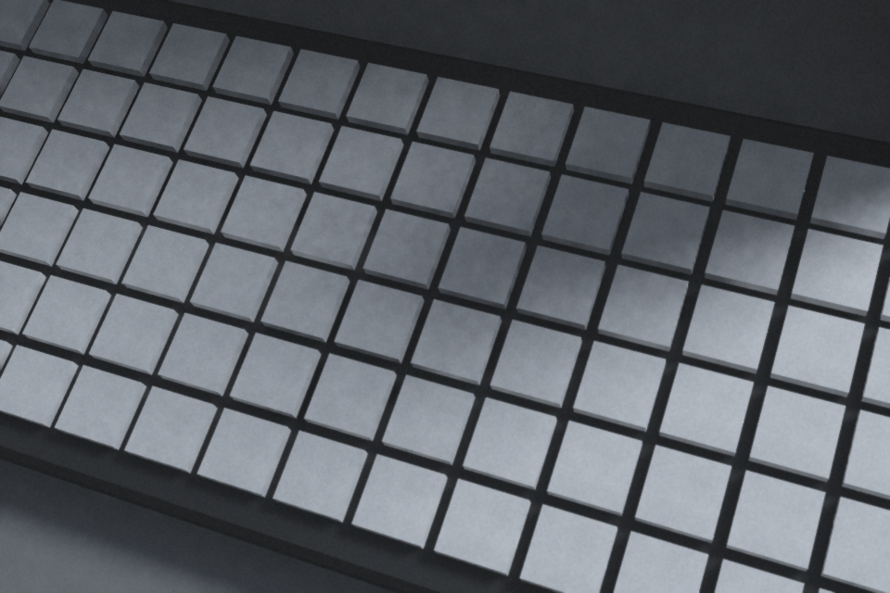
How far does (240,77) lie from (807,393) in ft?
0.525

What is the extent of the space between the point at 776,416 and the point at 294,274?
114 millimetres

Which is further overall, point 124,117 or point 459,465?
point 124,117

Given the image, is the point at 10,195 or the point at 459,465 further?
the point at 10,195

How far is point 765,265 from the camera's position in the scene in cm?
25.7

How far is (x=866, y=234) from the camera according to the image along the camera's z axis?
0.258 metres

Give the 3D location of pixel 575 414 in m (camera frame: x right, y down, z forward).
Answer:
(0.028, 0.026, 0.254)

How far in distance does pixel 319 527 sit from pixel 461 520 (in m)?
0.032

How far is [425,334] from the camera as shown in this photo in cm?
26.4

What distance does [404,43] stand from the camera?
0.317 metres

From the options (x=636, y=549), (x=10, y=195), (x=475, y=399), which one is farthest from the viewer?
(x=10, y=195)

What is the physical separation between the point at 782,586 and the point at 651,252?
0.077 m

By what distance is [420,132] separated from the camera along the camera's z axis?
28.5cm

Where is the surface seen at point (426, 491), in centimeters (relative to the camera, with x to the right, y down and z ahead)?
(-0.4, 4.2, 25.0)

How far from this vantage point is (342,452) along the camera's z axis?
0.257m

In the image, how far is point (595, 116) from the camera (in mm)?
278

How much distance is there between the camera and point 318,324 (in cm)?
27.0

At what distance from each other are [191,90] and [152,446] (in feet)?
0.318

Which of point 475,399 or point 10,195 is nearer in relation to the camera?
point 475,399

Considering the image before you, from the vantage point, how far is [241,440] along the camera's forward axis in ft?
0.858

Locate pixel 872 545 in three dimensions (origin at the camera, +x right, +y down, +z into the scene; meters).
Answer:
(0.085, 0.049, 0.230)

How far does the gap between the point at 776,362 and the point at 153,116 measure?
0.546 ft

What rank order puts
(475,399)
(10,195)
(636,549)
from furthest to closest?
(10,195) > (475,399) > (636,549)
